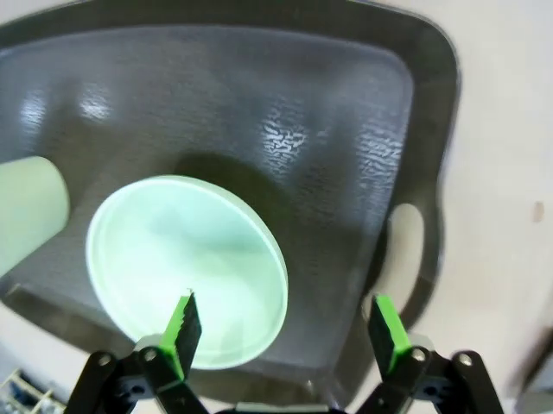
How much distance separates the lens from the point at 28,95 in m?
0.184

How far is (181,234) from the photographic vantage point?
0.180 metres

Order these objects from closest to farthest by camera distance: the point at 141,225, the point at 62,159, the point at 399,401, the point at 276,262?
1. the point at 399,401
2. the point at 276,262
3. the point at 141,225
4. the point at 62,159

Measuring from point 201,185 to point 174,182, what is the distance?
0.041 ft

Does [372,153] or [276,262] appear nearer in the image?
[276,262]

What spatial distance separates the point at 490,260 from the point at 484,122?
0.316 feet

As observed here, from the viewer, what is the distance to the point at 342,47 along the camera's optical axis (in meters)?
0.153

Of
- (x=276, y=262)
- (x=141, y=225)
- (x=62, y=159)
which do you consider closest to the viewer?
(x=276, y=262)

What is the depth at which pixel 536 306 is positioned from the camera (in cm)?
19.1

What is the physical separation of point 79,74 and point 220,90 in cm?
11.0

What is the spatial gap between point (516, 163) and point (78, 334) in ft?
1.261

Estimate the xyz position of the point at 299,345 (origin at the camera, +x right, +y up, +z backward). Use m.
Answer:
(0.017, -0.100, -0.224)

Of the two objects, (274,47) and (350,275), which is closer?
(274,47)

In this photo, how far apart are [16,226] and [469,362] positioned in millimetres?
242

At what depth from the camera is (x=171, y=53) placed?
0.164m

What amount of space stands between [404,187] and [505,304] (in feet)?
0.462

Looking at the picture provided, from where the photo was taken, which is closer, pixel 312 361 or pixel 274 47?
pixel 274 47

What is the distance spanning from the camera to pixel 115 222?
152 mm

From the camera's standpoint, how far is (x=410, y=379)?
0.264ft

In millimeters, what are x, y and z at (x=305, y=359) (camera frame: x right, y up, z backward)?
(22, -115, -229)

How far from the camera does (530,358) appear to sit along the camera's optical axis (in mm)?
210

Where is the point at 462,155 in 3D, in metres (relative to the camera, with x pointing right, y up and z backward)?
(0.113, 0.035, -0.166)

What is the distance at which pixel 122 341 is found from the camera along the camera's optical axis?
9.63 inches
